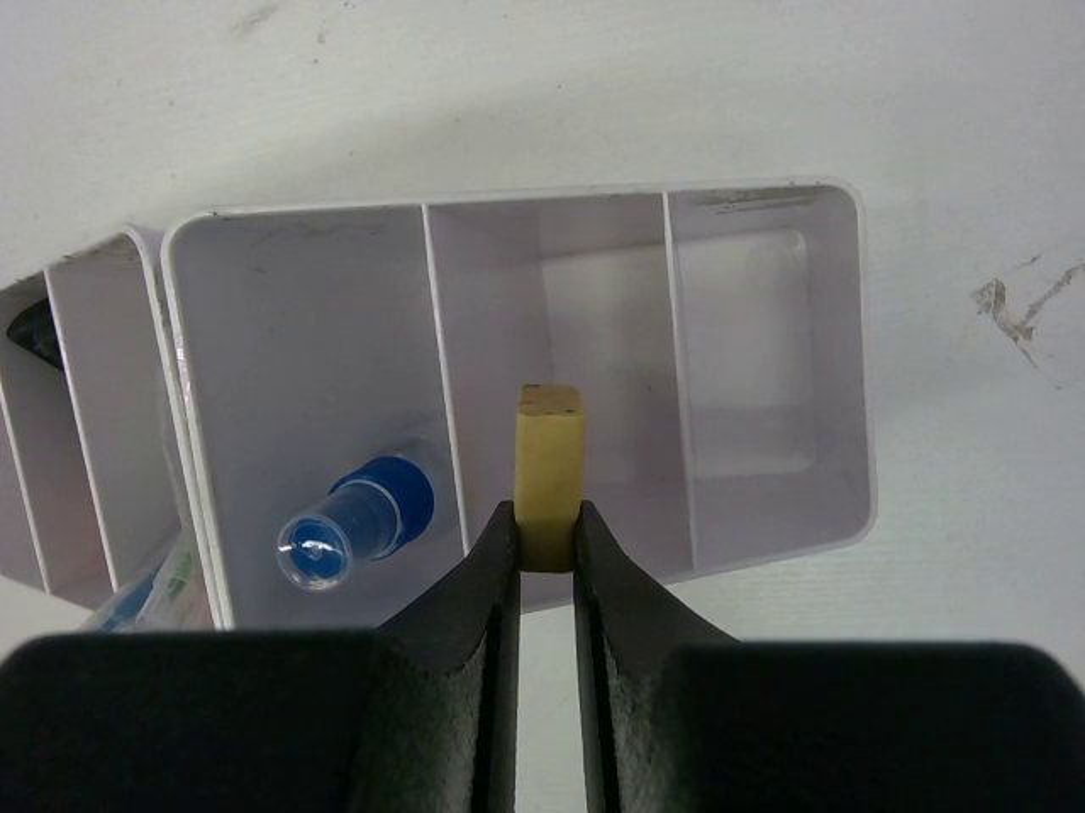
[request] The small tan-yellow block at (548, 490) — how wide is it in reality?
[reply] 0.5 inches
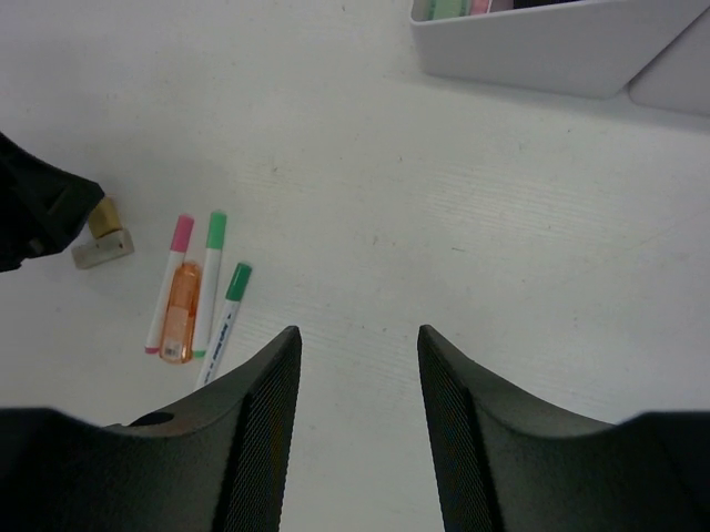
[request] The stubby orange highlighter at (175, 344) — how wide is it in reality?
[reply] 0.9 inches
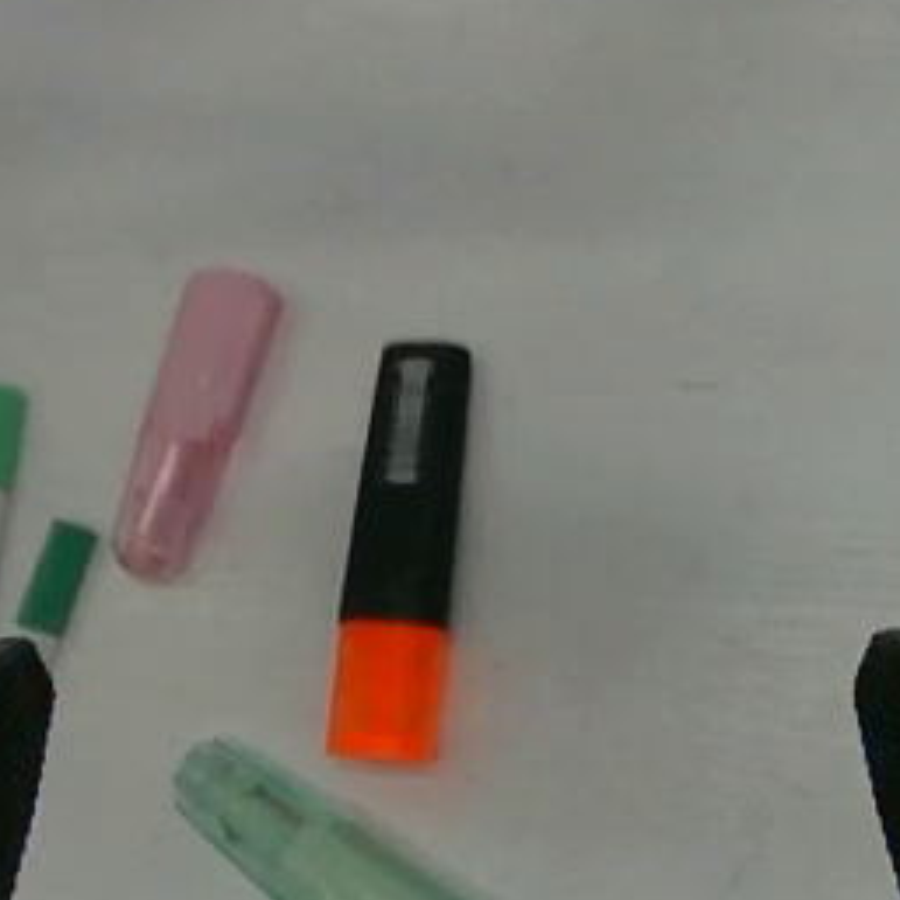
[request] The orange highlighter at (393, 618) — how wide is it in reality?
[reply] 1.0 inches
